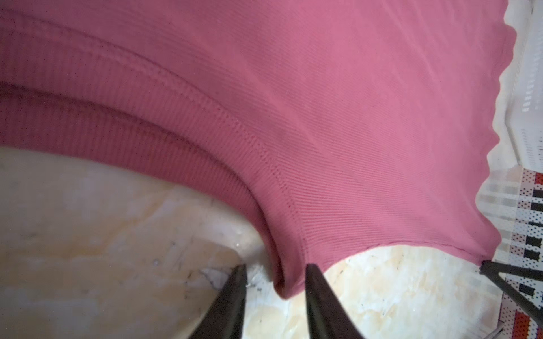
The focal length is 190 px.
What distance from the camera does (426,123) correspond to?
0.184m

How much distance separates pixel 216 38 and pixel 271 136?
0.046 metres

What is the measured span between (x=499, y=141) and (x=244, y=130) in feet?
1.378

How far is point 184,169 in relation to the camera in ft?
0.259

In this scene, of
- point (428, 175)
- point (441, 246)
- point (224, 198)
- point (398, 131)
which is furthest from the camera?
point (441, 246)

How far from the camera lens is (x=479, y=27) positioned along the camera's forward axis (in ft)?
0.742

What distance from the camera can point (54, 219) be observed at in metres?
0.062

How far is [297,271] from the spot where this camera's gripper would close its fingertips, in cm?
1.8

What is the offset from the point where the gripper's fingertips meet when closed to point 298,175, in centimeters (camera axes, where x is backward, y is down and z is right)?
(-1.4, -4.7, 1.4)

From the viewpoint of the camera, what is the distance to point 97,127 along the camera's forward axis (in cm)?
6.4

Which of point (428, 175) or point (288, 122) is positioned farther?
point (428, 175)

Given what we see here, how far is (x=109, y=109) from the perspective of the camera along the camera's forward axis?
0.212ft

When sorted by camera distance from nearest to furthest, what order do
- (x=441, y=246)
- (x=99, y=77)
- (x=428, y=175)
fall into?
(x=99, y=77) → (x=428, y=175) → (x=441, y=246)

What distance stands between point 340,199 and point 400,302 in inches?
5.92

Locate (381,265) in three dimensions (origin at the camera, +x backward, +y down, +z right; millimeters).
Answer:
(-167, 80, 93)

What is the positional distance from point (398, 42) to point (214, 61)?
0.149 meters

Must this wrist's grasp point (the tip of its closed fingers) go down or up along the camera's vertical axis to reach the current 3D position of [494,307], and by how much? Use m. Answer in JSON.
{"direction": "down", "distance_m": 0.238}

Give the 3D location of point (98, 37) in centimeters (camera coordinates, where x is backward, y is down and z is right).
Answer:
(-6.1, -3.9, -5.6)

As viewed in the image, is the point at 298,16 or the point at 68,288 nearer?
the point at 68,288

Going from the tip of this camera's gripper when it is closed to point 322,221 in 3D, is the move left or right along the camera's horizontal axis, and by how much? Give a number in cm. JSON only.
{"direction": "right", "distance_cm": 3.1}

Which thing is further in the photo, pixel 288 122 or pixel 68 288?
pixel 288 122

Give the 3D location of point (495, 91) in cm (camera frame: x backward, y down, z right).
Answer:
(-27.1, -10.2, 31.4)

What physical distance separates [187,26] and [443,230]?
0.299 meters

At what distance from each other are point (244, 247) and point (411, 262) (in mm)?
191

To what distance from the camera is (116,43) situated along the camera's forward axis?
6.3 cm

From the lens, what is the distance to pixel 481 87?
0.245 metres

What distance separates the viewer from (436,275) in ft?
0.768
